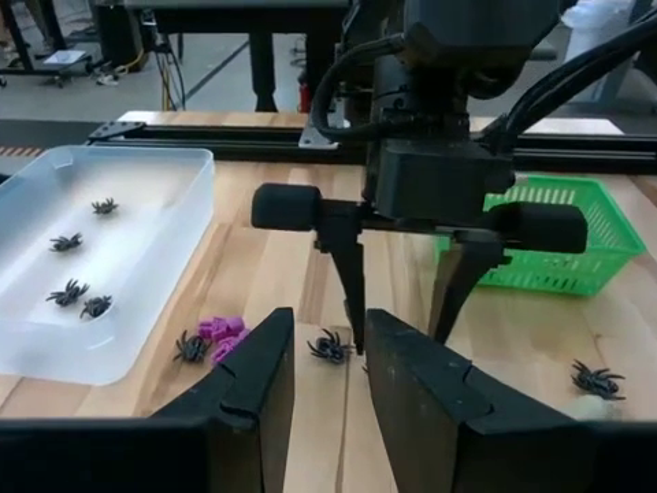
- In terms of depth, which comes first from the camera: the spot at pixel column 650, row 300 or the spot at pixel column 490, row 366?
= spot at pixel column 490, row 366
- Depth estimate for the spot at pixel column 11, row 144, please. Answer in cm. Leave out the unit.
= 267.7
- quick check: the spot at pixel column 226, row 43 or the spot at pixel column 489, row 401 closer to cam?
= spot at pixel column 489, row 401
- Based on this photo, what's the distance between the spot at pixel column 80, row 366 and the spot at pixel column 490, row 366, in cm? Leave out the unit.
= 27.9
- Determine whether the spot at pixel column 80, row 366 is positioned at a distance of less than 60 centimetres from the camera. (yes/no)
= Yes
